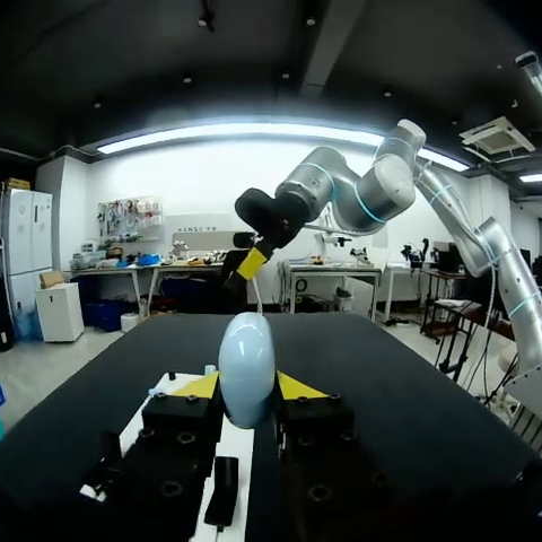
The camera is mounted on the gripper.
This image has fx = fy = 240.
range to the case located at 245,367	9.1 cm
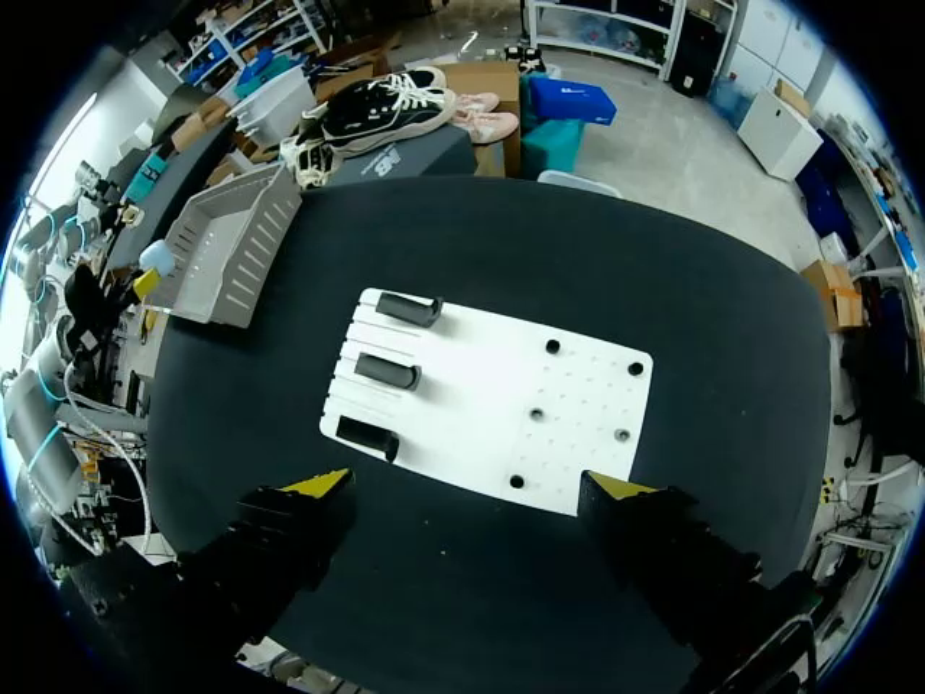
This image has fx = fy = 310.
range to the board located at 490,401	26.4 cm
